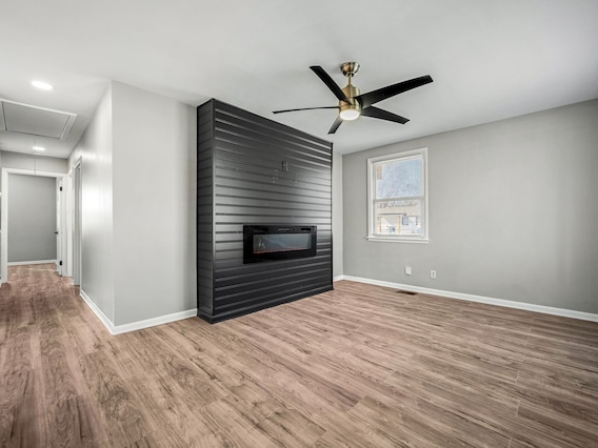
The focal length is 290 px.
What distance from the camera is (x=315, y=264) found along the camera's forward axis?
4.69 m

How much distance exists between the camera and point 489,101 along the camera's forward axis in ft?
10.8

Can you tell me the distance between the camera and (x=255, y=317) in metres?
3.50

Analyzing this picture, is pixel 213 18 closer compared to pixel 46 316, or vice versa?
pixel 213 18

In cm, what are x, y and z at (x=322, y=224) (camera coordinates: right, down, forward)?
(41, 1, 484)

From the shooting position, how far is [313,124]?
421cm

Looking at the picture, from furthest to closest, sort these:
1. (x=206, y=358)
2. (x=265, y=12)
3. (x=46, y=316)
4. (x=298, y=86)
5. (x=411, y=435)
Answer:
(x=46, y=316) > (x=298, y=86) > (x=206, y=358) > (x=265, y=12) > (x=411, y=435)

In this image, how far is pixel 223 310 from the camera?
3.39 meters

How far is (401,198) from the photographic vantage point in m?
4.95

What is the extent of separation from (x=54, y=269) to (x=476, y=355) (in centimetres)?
875

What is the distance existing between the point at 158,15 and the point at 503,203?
4.35 meters

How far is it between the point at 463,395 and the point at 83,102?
472 cm

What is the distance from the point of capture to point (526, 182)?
3.67 meters

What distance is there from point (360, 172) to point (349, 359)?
390 centimetres

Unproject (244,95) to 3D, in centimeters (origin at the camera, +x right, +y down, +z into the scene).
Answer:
(-60, -144, 327)

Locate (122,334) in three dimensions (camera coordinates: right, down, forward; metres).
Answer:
(-1.75, 1.11, 2.96)

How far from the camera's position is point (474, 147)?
13.5 feet

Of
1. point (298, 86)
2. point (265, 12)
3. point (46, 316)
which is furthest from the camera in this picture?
point (46, 316)

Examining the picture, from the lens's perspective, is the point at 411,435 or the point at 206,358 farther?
the point at 206,358

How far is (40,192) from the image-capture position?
8.30 m

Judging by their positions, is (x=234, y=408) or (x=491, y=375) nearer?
(x=234, y=408)

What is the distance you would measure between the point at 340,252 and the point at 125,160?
3.97 meters

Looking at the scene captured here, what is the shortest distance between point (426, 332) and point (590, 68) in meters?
2.92
